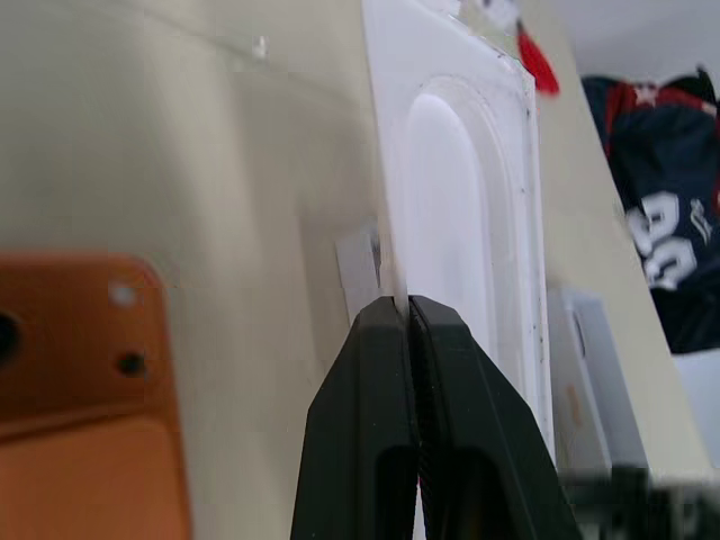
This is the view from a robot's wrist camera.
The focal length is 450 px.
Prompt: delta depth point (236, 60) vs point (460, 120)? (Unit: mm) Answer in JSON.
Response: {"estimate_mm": 40}

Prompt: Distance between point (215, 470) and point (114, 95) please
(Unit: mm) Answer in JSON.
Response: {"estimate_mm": 135}

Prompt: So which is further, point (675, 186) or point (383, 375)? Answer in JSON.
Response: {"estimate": "point (675, 186)"}

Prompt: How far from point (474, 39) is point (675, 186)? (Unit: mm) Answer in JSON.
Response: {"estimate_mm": 927}

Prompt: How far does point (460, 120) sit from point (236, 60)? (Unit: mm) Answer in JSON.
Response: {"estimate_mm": 110}

